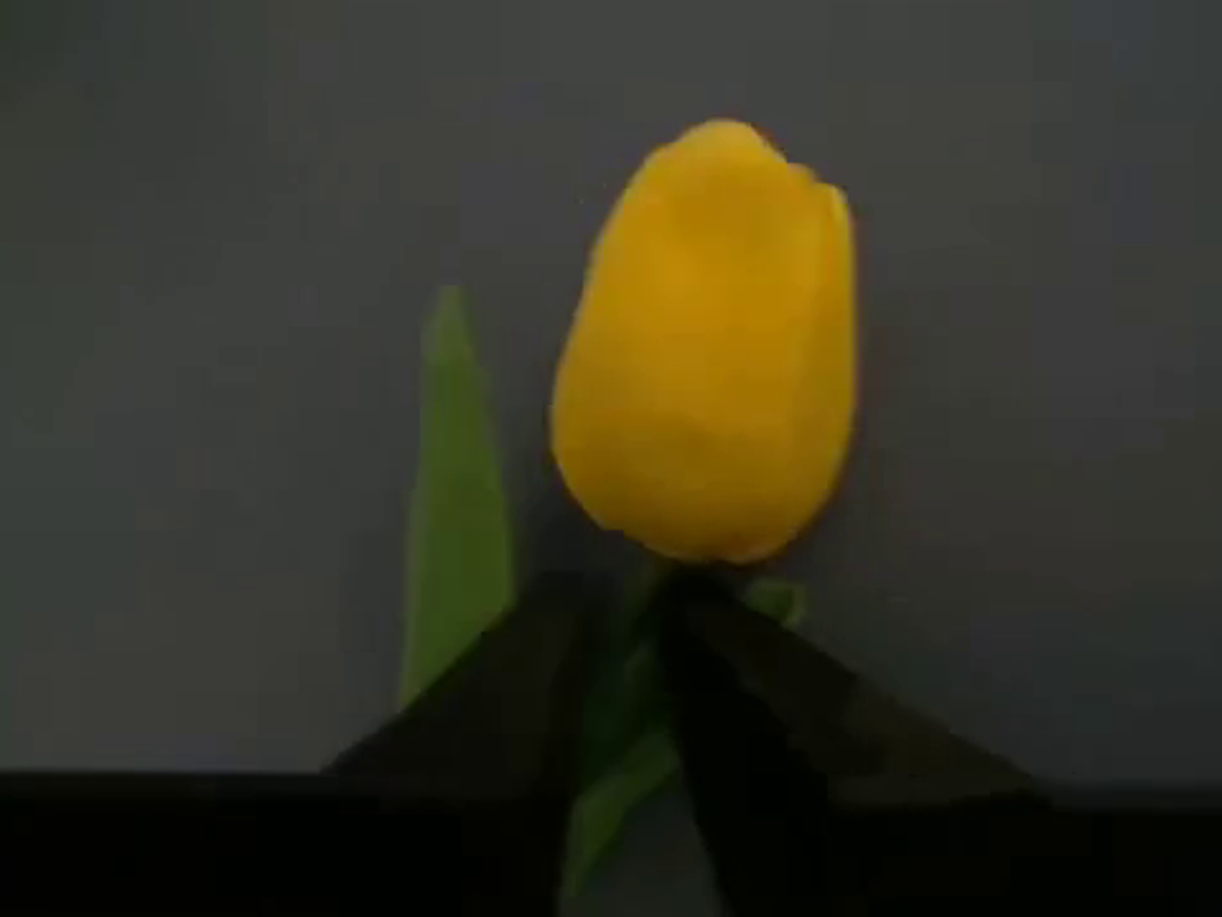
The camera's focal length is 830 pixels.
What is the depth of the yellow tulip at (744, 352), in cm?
9.0
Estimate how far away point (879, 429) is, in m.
0.103
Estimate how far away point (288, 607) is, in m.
0.129
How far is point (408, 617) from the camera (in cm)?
12.0
